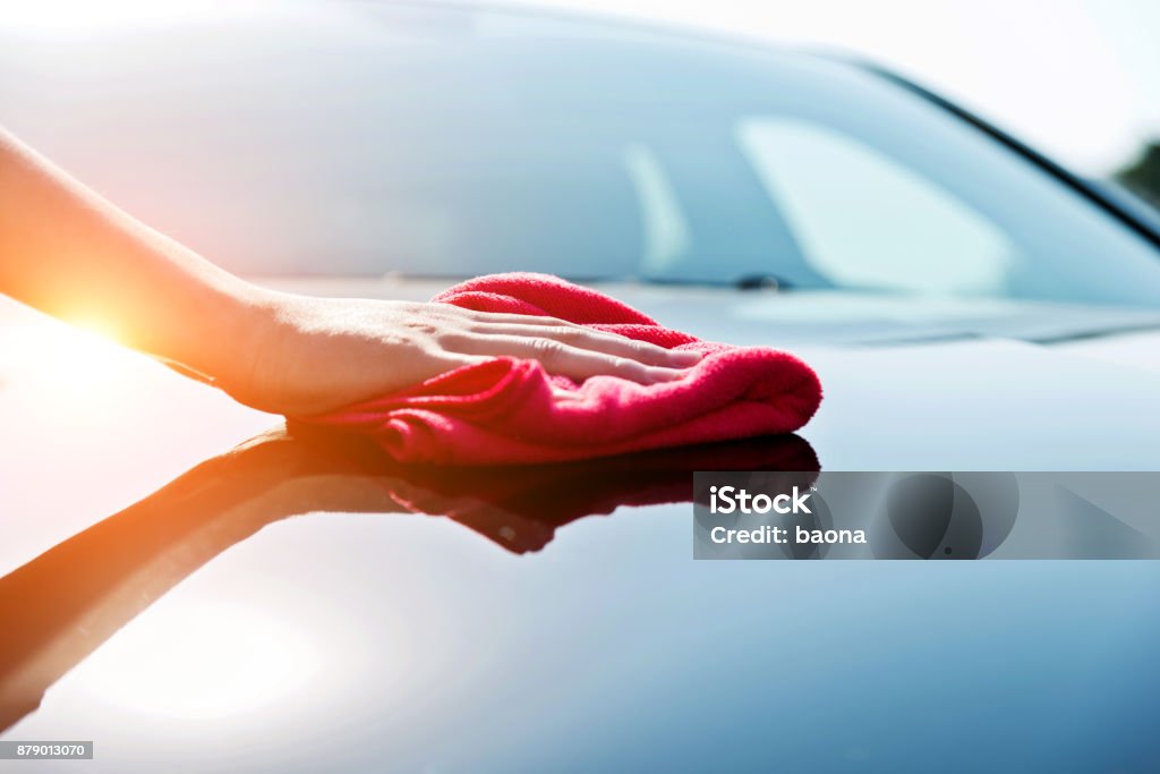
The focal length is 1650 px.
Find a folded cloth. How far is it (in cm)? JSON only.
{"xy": [583, 407], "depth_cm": 62.2}
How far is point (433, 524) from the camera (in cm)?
57.0
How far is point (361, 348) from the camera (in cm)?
65.2
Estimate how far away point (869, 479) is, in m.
0.623
